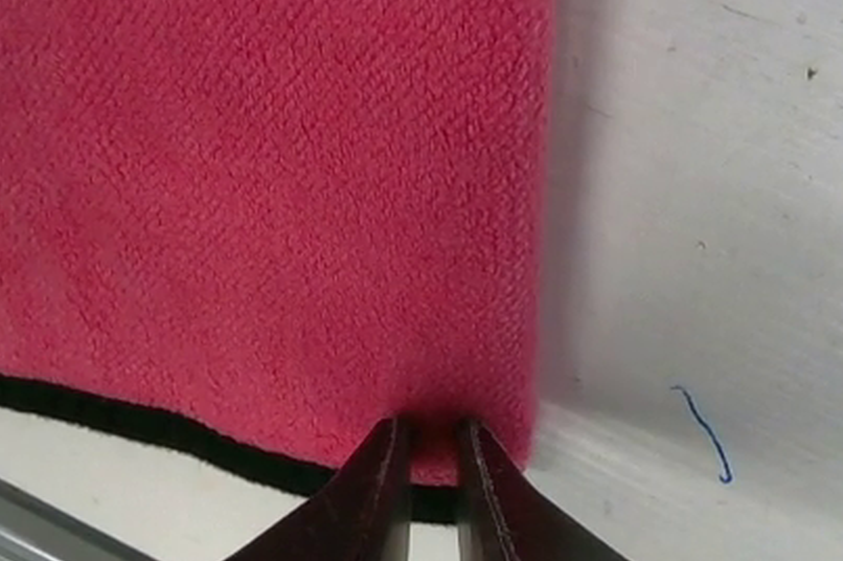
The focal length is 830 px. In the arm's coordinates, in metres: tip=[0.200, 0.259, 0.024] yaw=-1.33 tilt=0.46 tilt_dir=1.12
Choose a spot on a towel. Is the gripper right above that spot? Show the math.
Towel: at (178, 105)
Spot straight below the gripper: (478, 359)
Error right in the image ≈ -0.051 m
Error up in the image ≈ 0.052 m
Image right, in the arm's axes = (cos(yaw), sin(yaw)) = (cos(-1.33), sin(-1.33)) = (0.238, -0.971)
Image up, in the arm's axes = (-sin(yaw), cos(yaw)) = (0.971, 0.238)
Move = error right * image right + error up * image up = -0.051 * (0.238, -0.971) + 0.052 * (0.971, 0.238) = (0.038, 0.062) m
Goal = tip + move = (0.200, 0.259) + (0.038, 0.062) = (0.238, 0.321) m
Length of the move = sqrt(0.038^2 + 0.062^2) = 0.073 m
Lined up (within 0.02 m)? 0.073 >= 0.02, so no
